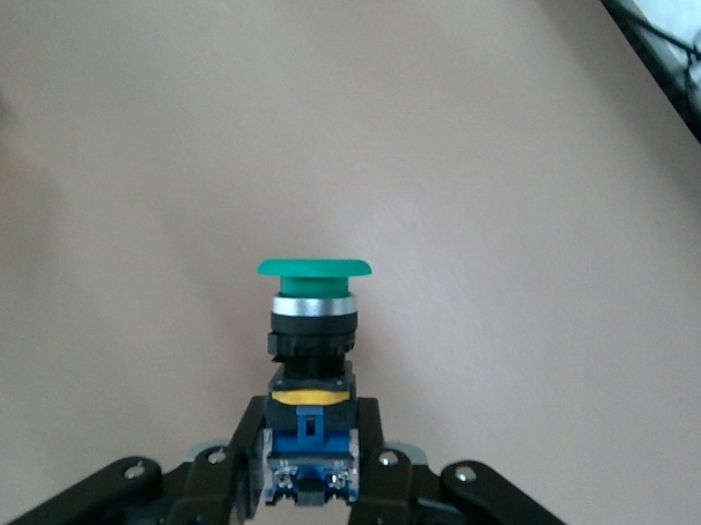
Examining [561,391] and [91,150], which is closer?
[561,391]

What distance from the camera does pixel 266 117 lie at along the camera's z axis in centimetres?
38.8

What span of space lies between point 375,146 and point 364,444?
29.8cm

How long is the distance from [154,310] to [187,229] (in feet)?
0.247

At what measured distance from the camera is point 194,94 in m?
0.392

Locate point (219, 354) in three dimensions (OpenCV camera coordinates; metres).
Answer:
(-0.111, 0.078, 0.377)

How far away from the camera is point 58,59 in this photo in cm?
39.9

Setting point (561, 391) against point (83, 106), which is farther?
point (83, 106)

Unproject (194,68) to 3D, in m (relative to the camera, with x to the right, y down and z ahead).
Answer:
(-0.138, -0.172, 0.393)

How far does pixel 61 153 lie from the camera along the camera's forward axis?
0.394 meters

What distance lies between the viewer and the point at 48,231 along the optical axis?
390 mm

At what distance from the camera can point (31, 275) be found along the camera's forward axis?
388 millimetres

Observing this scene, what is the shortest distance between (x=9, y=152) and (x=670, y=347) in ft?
1.939

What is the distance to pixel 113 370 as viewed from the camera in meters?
0.379

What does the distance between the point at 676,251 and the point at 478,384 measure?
19.6 centimetres

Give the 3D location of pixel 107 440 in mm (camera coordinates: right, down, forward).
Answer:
(-207, 151, 376)

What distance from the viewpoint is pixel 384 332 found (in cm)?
37.2

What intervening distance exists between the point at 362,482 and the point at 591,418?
1.065ft

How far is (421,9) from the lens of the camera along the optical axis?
0.388 meters

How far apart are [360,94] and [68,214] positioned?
0.277 m
